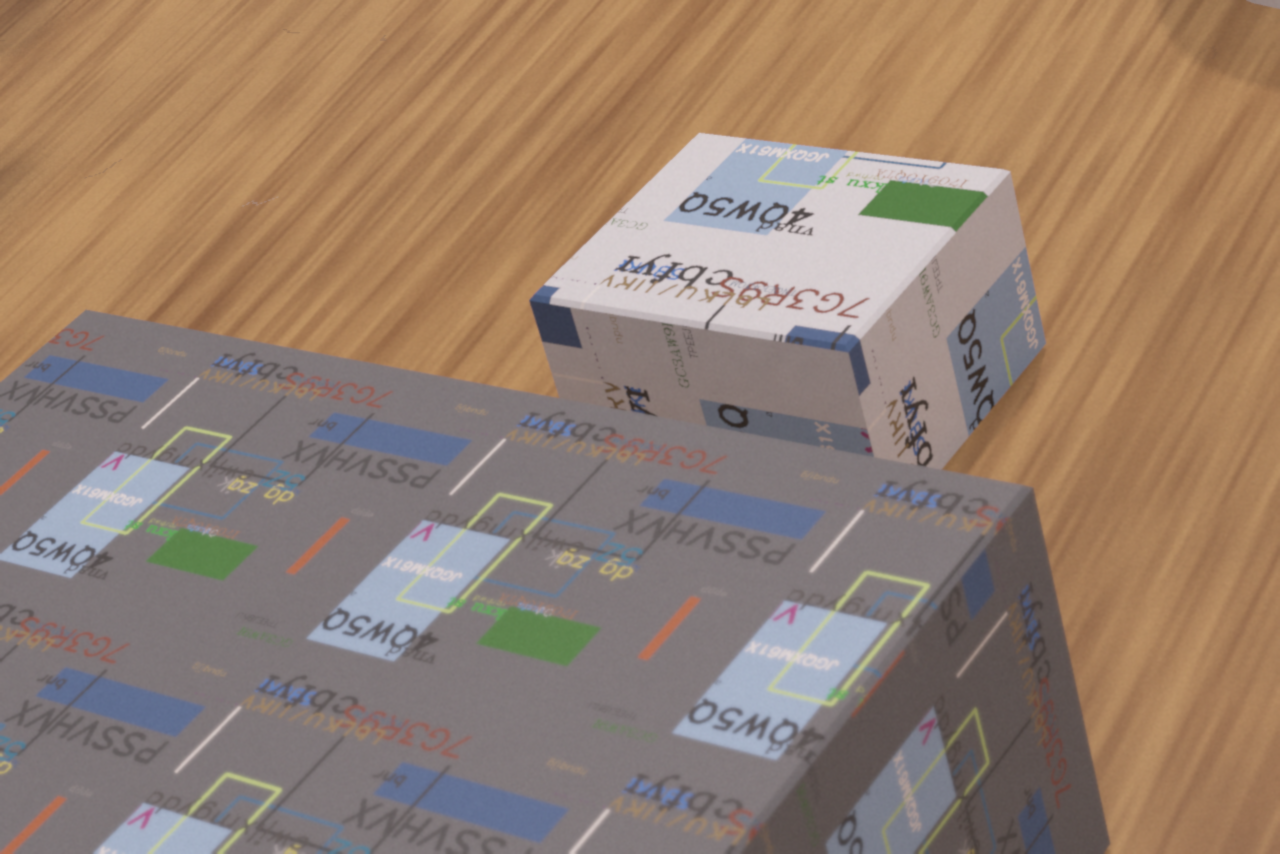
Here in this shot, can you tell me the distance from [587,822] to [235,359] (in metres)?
0.131

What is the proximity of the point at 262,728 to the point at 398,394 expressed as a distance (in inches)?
2.81

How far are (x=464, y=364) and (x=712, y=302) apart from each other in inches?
3.33

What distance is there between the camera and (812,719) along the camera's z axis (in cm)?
37.0

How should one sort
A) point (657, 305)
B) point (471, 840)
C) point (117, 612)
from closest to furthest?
point (471, 840) → point (117, 612) → point (657, 305)

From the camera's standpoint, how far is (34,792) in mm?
395

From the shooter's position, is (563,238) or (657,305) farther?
(563,238)

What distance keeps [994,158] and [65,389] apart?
19.4 centimetres

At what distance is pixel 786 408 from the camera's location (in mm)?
498

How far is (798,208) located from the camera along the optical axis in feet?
1.704

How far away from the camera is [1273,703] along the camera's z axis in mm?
447

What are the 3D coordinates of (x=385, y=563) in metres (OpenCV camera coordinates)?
(-0.033, 0.018, 0.417)

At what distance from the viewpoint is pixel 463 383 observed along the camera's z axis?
44.9 centimetres

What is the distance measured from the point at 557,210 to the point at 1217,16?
133 mm

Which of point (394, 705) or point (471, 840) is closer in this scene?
point (471, 840)

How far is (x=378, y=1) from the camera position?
0.709m

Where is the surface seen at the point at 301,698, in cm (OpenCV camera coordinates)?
(-4.2, 3.4, 39.7)

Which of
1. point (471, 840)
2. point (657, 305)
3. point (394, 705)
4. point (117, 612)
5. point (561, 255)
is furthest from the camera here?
point (561, 255)

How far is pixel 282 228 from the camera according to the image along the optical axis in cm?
63.3

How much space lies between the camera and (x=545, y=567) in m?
0.408

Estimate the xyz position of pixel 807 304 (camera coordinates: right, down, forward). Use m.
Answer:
(0.026, -0.019, 0.495)
